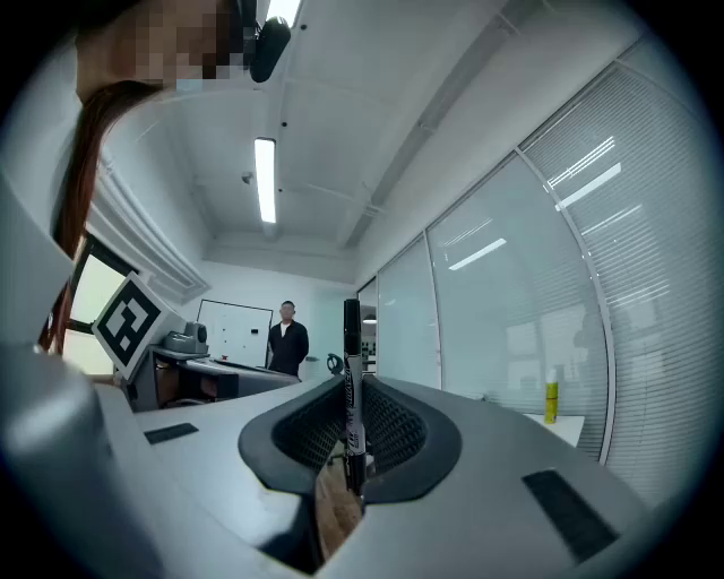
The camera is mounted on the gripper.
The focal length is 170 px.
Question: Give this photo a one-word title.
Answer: Gripper

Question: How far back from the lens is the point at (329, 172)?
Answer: ~217.6 cm

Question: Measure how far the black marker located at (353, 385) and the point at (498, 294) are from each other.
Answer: ~118.4 cm

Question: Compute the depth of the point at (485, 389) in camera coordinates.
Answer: ~83.4 cm

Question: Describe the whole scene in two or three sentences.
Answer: A wide, round fisheye view shows a white room with ceiling strip lights and glass partitions with blinds along the right side. A grey gripper with dark textured pads fills the foreground, with a dark pen-like object upright in the middle. A person in dark clothes stands at the back near a whiteboard, and part of another person with long reddish-brown hair is at the upper left.

